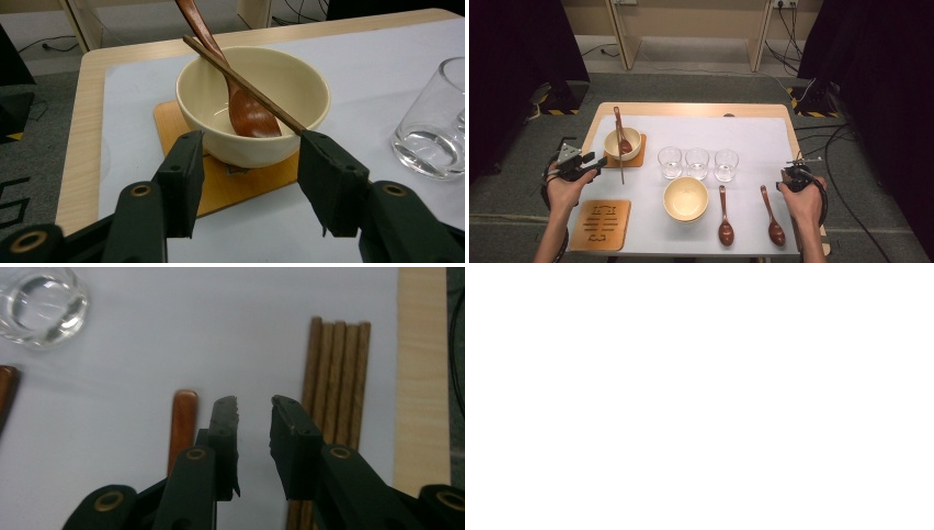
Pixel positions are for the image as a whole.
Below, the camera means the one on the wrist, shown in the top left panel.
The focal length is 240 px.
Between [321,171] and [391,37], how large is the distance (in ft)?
1.488

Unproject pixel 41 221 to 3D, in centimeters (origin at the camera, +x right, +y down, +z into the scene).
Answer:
(-66.1, 31.2, 81.7)

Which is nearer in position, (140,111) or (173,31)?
(140,111)

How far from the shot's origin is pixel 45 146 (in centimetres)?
104.1

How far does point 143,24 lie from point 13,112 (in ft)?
3.858

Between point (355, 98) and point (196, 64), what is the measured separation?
20.4cm

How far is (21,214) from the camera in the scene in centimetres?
83.2

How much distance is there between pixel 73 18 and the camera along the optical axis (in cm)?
131.4

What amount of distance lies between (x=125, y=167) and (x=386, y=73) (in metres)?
0.358

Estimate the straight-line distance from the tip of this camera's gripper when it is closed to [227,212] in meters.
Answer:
0.094

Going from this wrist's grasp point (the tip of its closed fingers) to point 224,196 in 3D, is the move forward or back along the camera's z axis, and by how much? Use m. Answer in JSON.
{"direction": "forward", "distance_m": 0.080}

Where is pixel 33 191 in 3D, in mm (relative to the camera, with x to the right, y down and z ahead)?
(-752, 224, 893)

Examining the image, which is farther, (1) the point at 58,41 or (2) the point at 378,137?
(1) the point at 58,41

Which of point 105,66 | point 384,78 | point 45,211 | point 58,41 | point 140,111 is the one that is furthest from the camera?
point 58,41

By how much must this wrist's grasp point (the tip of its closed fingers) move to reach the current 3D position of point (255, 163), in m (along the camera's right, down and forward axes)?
(0.008, 0.016, 0.066)

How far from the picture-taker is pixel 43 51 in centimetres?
160.1

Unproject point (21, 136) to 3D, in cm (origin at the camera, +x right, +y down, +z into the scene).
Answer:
(-96.0, 2.0, 107.5)

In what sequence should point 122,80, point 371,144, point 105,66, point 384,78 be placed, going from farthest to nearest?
point 105,66
point 384,78
point 122,80
point 371,144

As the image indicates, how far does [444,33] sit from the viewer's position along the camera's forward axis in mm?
434

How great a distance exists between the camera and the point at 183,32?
6.211 ft

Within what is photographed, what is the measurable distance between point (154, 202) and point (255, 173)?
153 mm

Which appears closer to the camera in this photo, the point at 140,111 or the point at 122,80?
the point at 140,111

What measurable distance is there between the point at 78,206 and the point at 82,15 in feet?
5.201

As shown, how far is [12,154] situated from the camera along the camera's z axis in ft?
3.295

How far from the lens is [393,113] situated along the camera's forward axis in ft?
0.904

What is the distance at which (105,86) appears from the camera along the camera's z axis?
0.295 metres

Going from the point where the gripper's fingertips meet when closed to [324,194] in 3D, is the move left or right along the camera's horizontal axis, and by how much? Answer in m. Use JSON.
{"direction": "right", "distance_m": 0.022}
